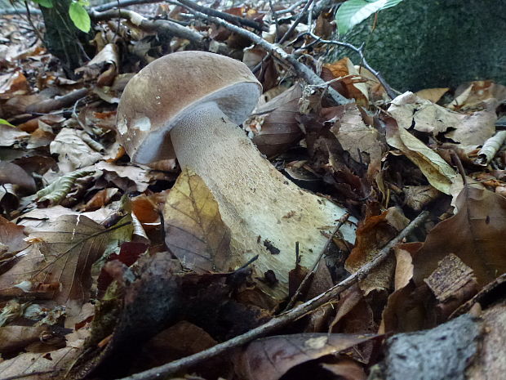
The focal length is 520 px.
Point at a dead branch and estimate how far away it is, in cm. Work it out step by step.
Location: (150, 24)
Opposite edges: (90, 11), (203, 38)
Apparent size = sqrt((203 - 90)**2 + (38 - 11)**2) = 116 px
True size ~ 13.0 cm
Depth = focal length * true size / apparent size = 520 * 13.0 / 116 = 58.3 cm
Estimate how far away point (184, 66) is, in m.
0.302
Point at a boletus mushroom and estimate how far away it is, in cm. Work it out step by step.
Location: (226, 158)
Opposite edges: (148, 64), (312, 264)
Apparent size = sqrt((312 - 148)**2 + (264 - 64)**2) = 259 px
True size ~ 15.5 cm
Depth = focal length * true size / apparent size = 520 * 15.5 / 259 = 31.1 cm
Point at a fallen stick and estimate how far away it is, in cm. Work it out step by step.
Location: (278, 55)
Opposite edges: (192, 9), (353, 100)
Apparent size = sqrt((353 - 192)**2 + (100 - 9)**2) = 185 px
True size ~ 14.2 cm
Depth = focal length * true size / apparent size = 520 * 14.2 / 185 = 39.9 cm
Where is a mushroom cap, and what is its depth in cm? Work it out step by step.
Location: (179, 98)
Opposite edges: (117, 127), (246, 67)
Apparent size = sqrt((246 - 117)**2 + (127 - 67)**2) = 142 px
True size ~ 8.4 cm
Depth = focal length * true size / apparent size = 520 * 8.4 / 142 = 30.8 cm
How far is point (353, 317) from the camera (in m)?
0.247
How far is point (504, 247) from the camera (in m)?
0.245
